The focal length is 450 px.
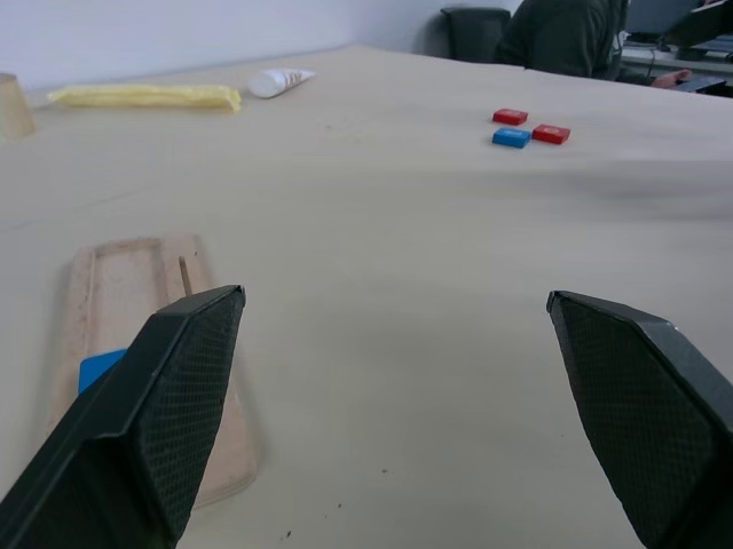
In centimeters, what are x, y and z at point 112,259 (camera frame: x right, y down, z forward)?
(-14.2, -1.1, 25.0)

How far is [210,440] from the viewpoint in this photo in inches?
3.17

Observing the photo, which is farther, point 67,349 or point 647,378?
point 67,349

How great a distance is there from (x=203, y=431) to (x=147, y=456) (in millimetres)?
18

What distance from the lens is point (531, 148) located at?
42.2cm

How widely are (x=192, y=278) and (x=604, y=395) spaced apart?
0.20 m

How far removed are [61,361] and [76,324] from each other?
25 mm

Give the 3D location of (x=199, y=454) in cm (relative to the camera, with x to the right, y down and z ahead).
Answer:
(-2.8, 3.0, 7.5)

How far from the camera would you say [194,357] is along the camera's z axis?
0.07 meters

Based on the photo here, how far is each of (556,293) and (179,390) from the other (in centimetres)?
8.2

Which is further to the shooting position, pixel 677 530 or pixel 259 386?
pixel 259 386

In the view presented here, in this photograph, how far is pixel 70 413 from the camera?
58 millimetres

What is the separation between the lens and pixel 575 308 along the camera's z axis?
0.09 m

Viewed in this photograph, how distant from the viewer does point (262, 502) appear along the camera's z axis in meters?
0.13

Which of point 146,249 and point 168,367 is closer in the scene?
point 168,367

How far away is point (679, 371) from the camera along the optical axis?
0.210ft

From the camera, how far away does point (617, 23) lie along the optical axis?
38.35 inches
